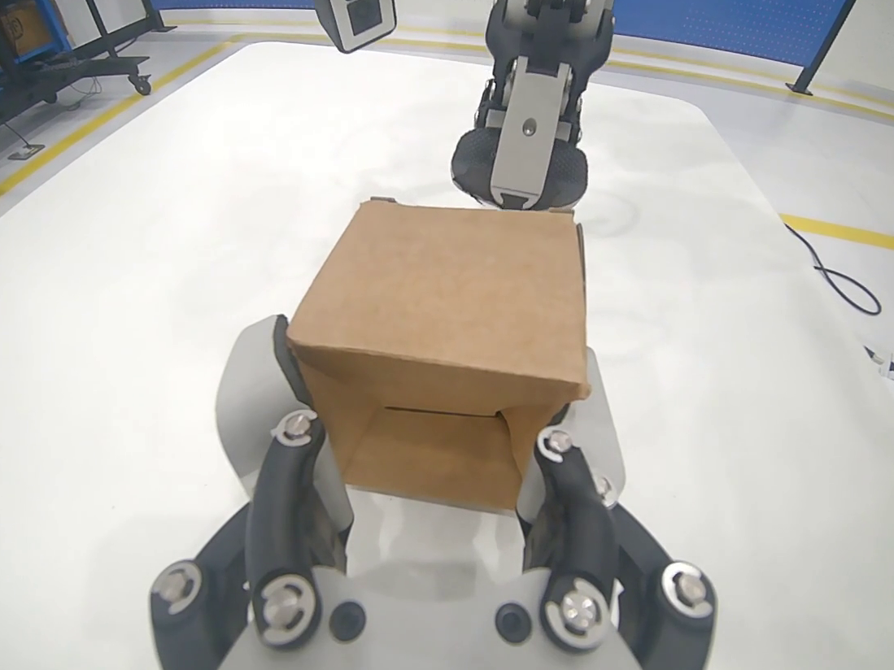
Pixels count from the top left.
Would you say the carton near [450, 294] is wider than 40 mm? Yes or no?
Yes
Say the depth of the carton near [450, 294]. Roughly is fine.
Around 11 cm
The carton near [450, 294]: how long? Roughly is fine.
Around 11 cm
